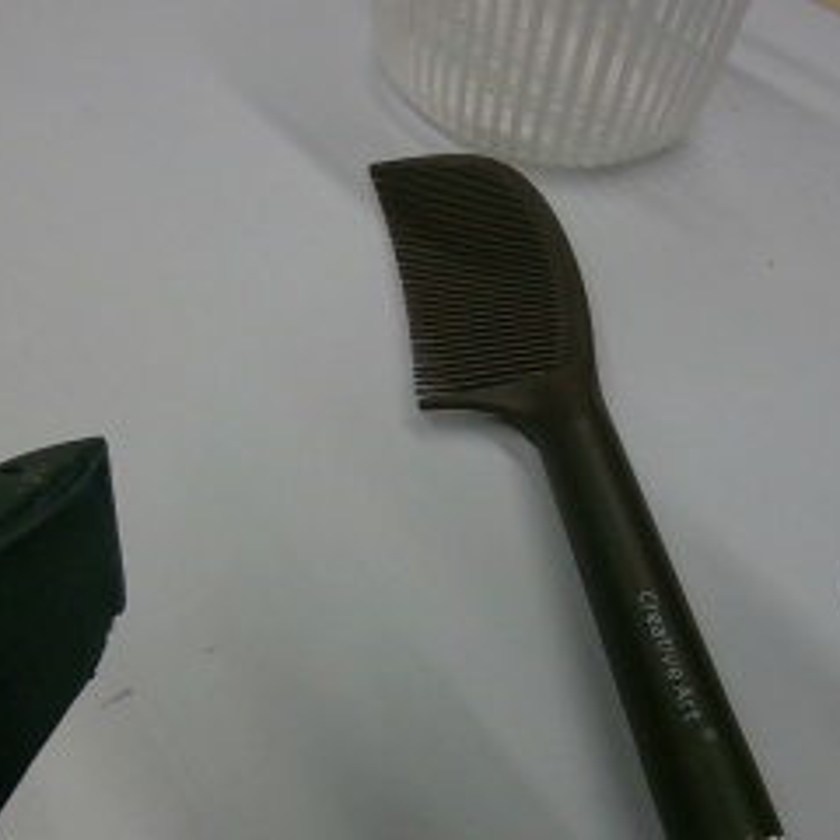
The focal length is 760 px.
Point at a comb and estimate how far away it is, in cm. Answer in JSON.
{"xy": [488, 267], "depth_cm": 21.5}
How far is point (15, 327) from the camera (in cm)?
20.1
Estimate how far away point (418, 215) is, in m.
0.231
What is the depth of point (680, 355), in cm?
20.9
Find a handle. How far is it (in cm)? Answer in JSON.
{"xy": [708, 796], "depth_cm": 12.4}
